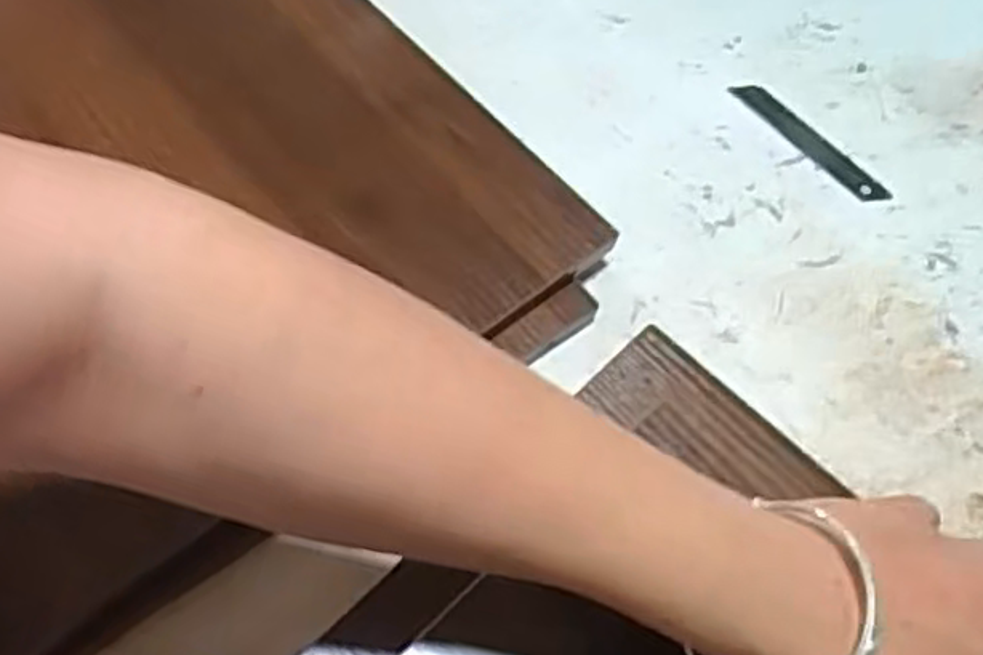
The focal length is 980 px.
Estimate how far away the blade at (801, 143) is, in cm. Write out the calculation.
Edge pixels: (739, 85), (882, 202)
Actual size ≈ 10.3 cm
Apparent size = √((882 − 739)² + (202 − 85)²) = 185 px
Depth = focal length × actual size ÷ apparent size = 980 × 10.3 ÷ 185 = 54.6 cm
